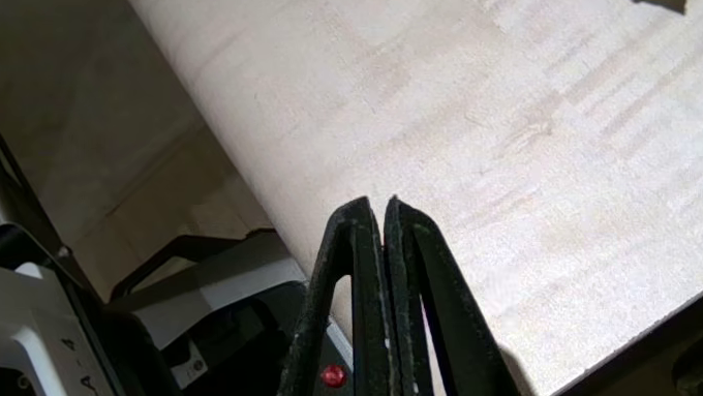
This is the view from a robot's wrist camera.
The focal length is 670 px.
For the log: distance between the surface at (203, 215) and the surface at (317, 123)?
approximately 39.1 in

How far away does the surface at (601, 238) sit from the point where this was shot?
approximately 9.8 in

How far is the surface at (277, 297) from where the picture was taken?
approximately 34.8 in

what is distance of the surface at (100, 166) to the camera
approximately 54.2 in

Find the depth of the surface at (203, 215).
approximately 49.6 in

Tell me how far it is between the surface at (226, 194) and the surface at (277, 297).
approximately 16.5 in

